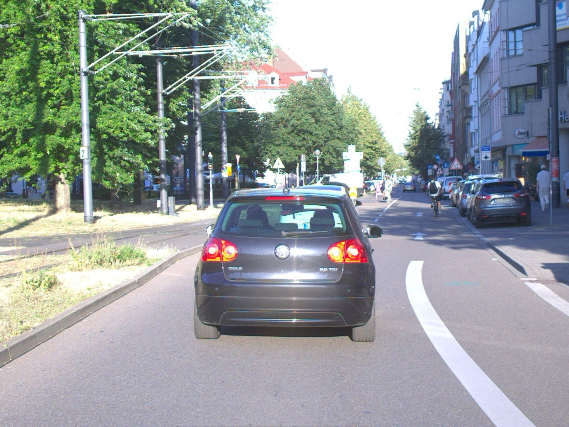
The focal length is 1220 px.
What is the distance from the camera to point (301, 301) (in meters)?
10.6

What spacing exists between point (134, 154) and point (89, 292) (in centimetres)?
2945

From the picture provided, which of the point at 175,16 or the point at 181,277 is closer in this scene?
the point at 181,277

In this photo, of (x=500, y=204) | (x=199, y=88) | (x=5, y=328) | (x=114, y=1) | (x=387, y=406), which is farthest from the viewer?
(x=199, y=88)

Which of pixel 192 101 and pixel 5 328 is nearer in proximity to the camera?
pixel 5 328

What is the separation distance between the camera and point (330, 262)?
35.1ft

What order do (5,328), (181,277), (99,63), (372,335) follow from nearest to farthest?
(372,335)
(5,328)
(181,277)
(99,63)

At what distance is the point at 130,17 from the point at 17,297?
107ft

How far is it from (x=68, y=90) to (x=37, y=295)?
1171 inches

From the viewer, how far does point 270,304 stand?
1082 cm

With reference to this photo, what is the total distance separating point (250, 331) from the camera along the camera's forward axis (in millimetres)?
10654

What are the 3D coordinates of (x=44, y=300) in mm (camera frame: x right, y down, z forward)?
(-2903, 1038, 14681)

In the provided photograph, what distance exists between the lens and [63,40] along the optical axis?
4309 centimetres

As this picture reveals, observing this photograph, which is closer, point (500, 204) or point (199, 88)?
point (500, 204)

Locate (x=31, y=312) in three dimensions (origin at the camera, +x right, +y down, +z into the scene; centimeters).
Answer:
(-280, 108, 1344)

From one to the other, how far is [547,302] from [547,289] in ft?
5.57

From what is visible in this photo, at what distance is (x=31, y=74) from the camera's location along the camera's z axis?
4238cm

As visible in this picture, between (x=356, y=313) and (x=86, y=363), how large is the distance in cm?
237

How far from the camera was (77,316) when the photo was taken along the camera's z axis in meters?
12.6

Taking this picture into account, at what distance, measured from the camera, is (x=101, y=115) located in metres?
42.3

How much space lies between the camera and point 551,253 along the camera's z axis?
77.4 ft

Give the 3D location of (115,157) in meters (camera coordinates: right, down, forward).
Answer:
(-6.29, -2.05, 45.21)

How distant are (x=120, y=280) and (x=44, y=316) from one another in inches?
158
